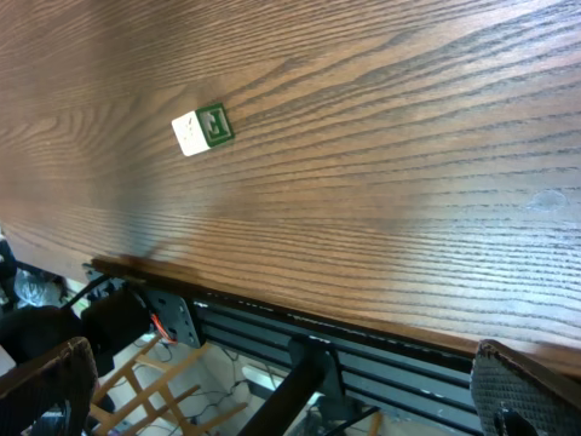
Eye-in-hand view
How far does the spot at pixel column 311, row 119 lie from the point of view of this shot?
About 26.2 cm
Given the spot at pixel column 277, row 29 and the spot at pixel column 190, row 138, return the one farther from the camera.
The spot at pixel column 190, row 138
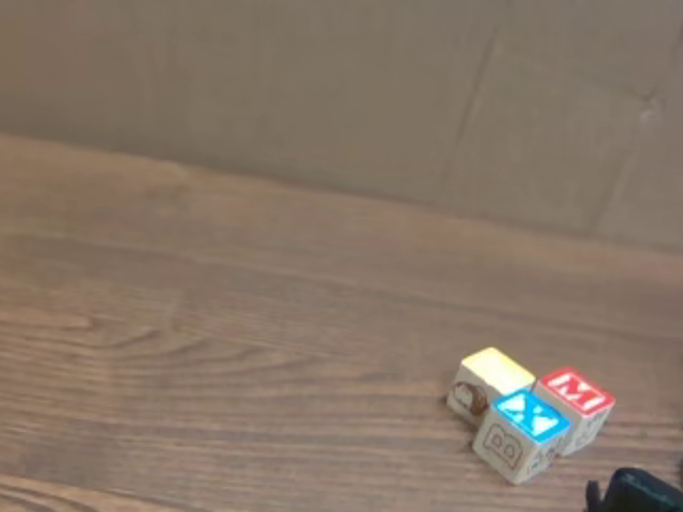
How far does the spot at pixel column 648, row 194 lie from the point of view of this shot?
About 66.0 cm
Given the spot at pixel column 228, row 325 and the spot at pixel column 150, row 119, return the one farther from the camera.
The spot at pixel column 150, row 119
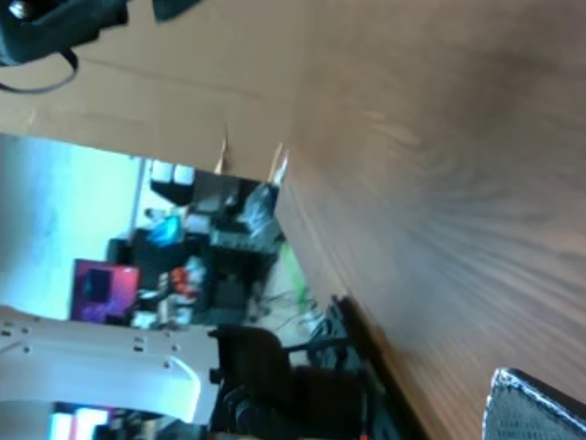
How far does the spot at pixel column 551, row 33 lie from the point of view of this shot?
About 37.4 cm
Given the spot at pixel column 535, row 148 and the spot at pixel column 405, row 354, return the one farther from the camera.
The spot at pixel column 405, row 354
